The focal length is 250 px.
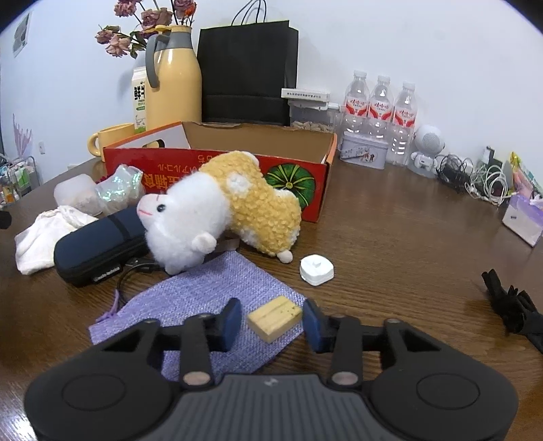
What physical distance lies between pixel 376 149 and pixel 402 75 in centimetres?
24.7

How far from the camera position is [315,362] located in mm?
141

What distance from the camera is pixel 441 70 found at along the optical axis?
0.421 meters

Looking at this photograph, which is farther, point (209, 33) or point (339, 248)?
point (209, 33)

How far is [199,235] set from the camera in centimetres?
16.3

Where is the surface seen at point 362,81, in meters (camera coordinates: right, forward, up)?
(0.224, 0.497, 0.402)

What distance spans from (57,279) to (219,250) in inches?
6.52

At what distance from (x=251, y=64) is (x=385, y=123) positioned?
35.2 cm

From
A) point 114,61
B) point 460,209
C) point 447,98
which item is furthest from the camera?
point 114,61

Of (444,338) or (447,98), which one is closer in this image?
(444,338)

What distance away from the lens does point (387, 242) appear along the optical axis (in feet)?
0.863

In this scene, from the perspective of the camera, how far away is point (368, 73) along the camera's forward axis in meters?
0.503

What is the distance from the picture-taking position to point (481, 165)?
1.561 ft

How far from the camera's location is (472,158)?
0.512 metres

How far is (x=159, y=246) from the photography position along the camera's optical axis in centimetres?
15.6

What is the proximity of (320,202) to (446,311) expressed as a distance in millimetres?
170

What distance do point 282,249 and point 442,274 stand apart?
17.1cm

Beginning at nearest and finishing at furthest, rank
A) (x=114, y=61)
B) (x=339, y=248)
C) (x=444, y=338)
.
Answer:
(x=444, y=338)
(x=339, y=248)
(x=114, y=61)

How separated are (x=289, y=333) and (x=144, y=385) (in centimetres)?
11.4

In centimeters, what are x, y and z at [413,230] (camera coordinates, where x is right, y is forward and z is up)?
(18.5, 29.1, 1.8)

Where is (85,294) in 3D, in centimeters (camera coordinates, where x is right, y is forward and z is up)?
(-15.6, 16.5, -4.2)

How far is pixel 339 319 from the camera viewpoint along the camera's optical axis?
0.093 m

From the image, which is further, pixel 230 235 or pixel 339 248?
pixel 339 248
